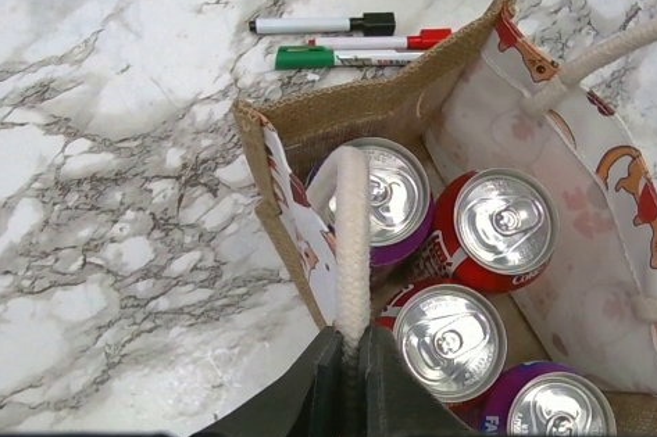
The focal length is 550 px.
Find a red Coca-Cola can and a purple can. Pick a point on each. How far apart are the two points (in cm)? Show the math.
Red Coca-Cola can: pixel (491, 240), depth ≈ 26.0 cm
Purple can: pixel (400, 215), depth ≈ 25.7 cm
Difference across the image ≈ 4.5 cm
Depth difference = 26.0 − 25.7 = 0.3 cm
Straight-line distance = √(difference across the image² + depth difference²) = √(4.5² + 0.3²) = 4.5 cm
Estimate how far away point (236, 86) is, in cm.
37.7
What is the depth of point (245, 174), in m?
0.367
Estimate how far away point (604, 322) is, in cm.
28.5
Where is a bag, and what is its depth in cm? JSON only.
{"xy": [614, 312], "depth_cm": 27.5}
